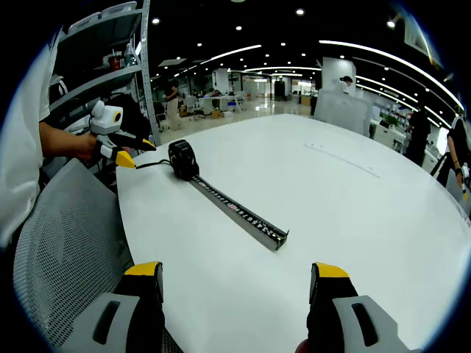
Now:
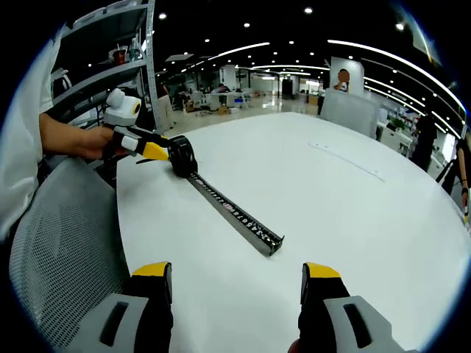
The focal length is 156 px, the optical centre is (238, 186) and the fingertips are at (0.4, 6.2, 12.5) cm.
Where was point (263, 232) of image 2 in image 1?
[268, 229]
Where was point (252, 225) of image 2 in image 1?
[258, 222]
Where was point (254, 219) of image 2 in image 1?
[259, 217]
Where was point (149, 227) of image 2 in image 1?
[155, 229]
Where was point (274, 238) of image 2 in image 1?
[279, 233]
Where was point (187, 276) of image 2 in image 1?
[186, 276]
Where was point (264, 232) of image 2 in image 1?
[269, 229]
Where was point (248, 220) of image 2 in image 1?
[253, 219]
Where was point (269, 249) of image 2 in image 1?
[276, 244]
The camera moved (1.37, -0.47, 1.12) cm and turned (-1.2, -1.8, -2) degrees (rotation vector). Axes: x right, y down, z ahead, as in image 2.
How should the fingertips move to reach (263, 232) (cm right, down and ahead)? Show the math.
Same point in image 1: (268, 229)
Lens distortion: small
Corrected for the turn = (268, 229) rotated by (1.2, 1.8, 2) degrees = (271, 227)
Shift in x = 271 − 263 = 8 px, too small to triangulate
Estimated depth ≈ 19.7 cm
Right of the camera ≈ 3.2 cm
Down from the camera ≈ 6.1 cm
Offset = (right, down, depth) − fingertips = (3.2, 6.1, 19.7) − (0.4, 6.2, 12.5) = (2.8, -0.1, 7.2) cm
Is that point where the fingertips would close? no
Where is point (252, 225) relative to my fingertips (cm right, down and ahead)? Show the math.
Same point in image 1: (258, 222)
Lens distortion: too large to triangulate
Estimated depth ≈ 21.1 cm
Right of the camera ≈ 2.0 cm
Down from the camera ≈ 5.5 cm
Offset = (right, down, depth) − fingertips = (2.0, 5.5, 21.1) − (0.4, 6.2, 12.5) = (1.6, -0.7, 8.6) cm
Is that point where the fingertips would close? no
